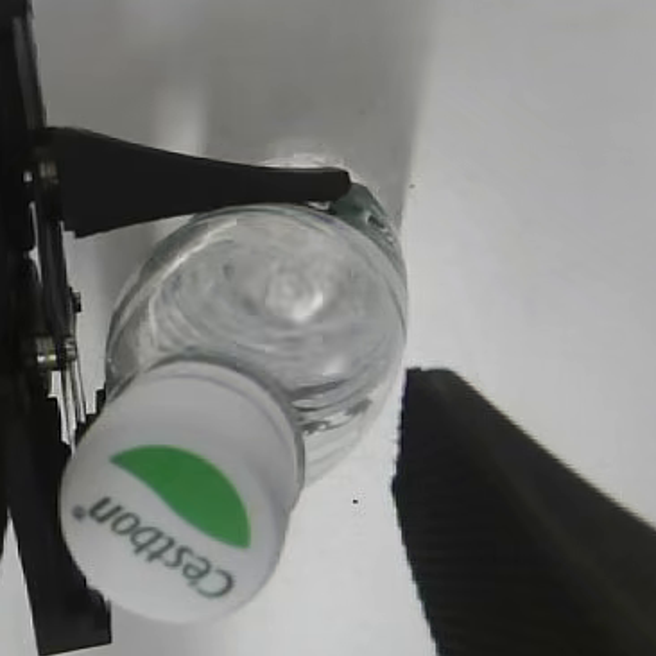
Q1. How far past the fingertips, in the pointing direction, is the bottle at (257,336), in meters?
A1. The along-axis distance from the fingertips to the bottle at (257,336) works out to 0.049 m.

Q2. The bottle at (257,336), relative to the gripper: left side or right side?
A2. The side of the gripper that the bottle at (257,336) is on is the right.

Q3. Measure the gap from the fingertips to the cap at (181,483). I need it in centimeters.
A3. The cap at (181,483) lies roughly 0.8 cm from the fingertips.

